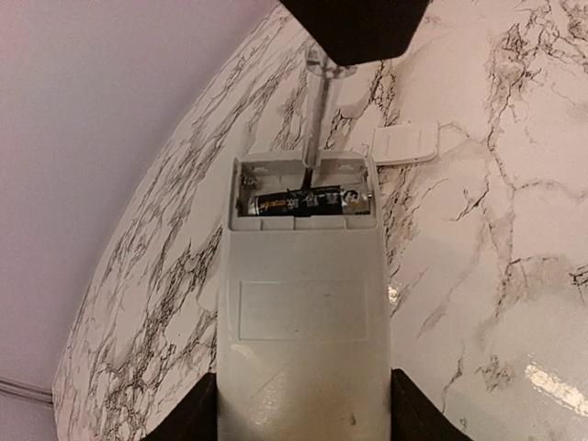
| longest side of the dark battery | 0.043 meters |
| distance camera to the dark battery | 0.107 meters |
